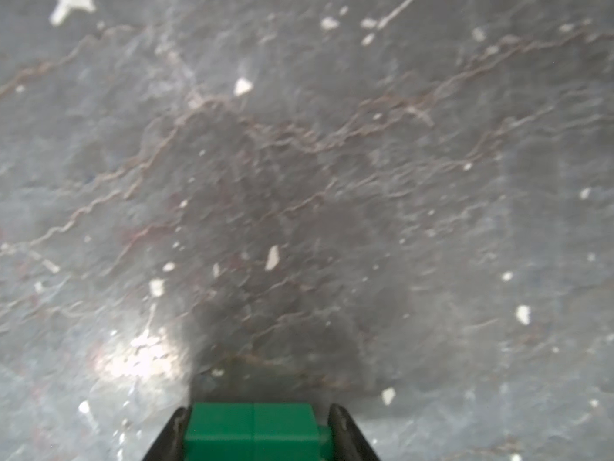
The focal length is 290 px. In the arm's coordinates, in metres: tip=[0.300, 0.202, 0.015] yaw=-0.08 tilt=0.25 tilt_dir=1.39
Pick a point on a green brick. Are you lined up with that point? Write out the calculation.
Green brick: at (253, 448)
Spot straight below the gripper: (266, 420)
Error right in the picture ≈ -0.004 m
Error up in the picture ≈ 0.005 m (measured in the arm's xy plane; from this camera angle, the point appears below the landing spot)
Picture right, in the arm's axes = (cos(yaw), sin(yaw)) = (cos(-0.08), sin(-0.08)) = (0.997, -0.080)
Picture up, in the arm's axes = (-sin(yaw), cos(yaw)) = (0.080, 0.997)
Move = error right × picture right + error up × picture up = -0.004 × (0.997, -0.080) + 0.005 × (0.080, 0.997) = (-0.004, 0.005) m
New position = tip + move = (0.300, 0.202) + (-0.004, 0.005) = (0.296, 0.207) m
Length of the move = √((-0.004)² + 0.005²) = 0.006 m
Lined up (within 0.02 m)? 0.006 < 0.02, so yes
